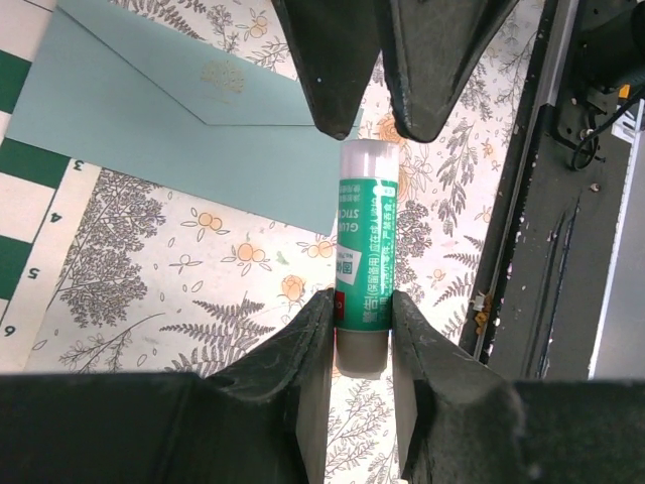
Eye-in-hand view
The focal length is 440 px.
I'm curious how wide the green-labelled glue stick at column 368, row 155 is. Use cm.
Approx. 1.8 centimeters.

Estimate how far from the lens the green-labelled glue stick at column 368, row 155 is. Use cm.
Approx. 13.3 centimeters.

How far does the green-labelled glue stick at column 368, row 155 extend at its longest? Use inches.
Approx. 2.9 inches.

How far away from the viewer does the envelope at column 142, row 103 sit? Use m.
Approx. 0.298 meters.

